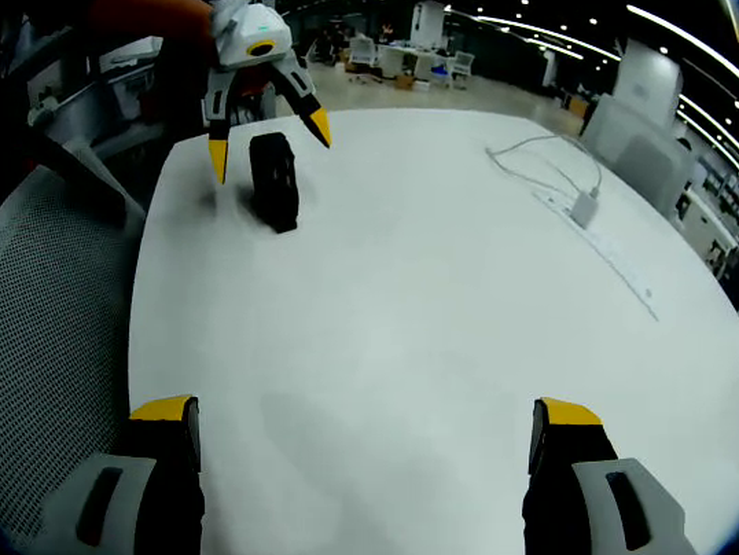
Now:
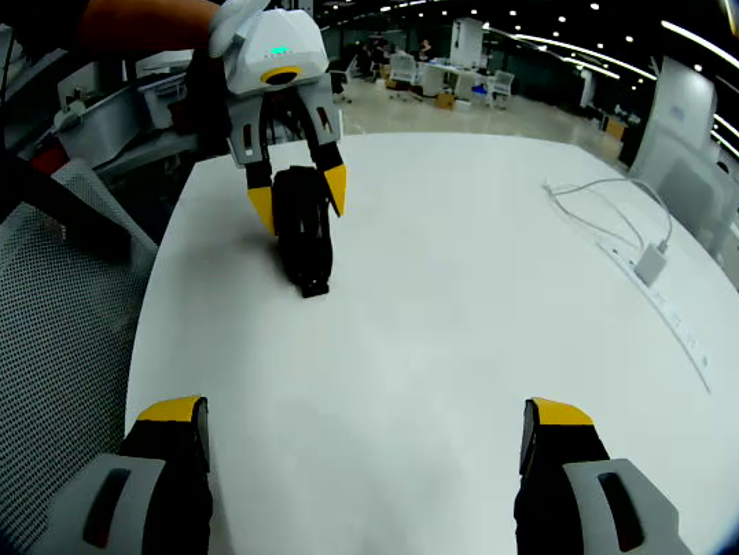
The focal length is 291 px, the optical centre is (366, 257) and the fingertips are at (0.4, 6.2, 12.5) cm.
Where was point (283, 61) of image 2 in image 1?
[264, 35]
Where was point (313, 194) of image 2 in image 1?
[282, 150]
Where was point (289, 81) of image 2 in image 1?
[266, 53]
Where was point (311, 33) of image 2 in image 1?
[279, 18]
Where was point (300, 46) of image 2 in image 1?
[275, 25]
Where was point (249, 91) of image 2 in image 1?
[236, 63]
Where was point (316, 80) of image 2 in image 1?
[284, 55]
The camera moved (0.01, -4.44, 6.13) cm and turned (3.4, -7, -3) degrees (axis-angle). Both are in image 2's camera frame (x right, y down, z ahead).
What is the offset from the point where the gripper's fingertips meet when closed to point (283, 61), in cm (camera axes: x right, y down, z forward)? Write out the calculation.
Same point in image 1: (264, 35)
Lens distortion: too large to triangulate
Depth ≈ 15.8 cm
Right of the camera ≈ -5.6 cm
Down from the camera ≈ -13.2 cm
Offset = (right, down, depth) - fingertips = (-5.6, -13.2, 15.8) - (0.4, 6.2, 12.5) = (-6.0, -19.4, 3.3) cm
Between the fingers? no
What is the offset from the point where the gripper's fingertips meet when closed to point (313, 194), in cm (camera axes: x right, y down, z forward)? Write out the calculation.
Same point in image 1: (282, 150)
Lens distortion: too large to triangulate
Depth ≈ 22.2 cm
Right of the camera = (x - centre x) × depth / focal length = (313 - 366) × 22.2 / 291 = -4.0 cm
Down from the camera = (y - centre y) × depth / focal length = (194 - 257) × 22.2 / 291 = -4.8 cm
Offset = (right, down, depth) - fingertips = (-4.0, -4.8, 22.2) - (0.4, 6.2, 12.5) = (-4.4, -11.0, 9.7) cm
Between the fingers? no
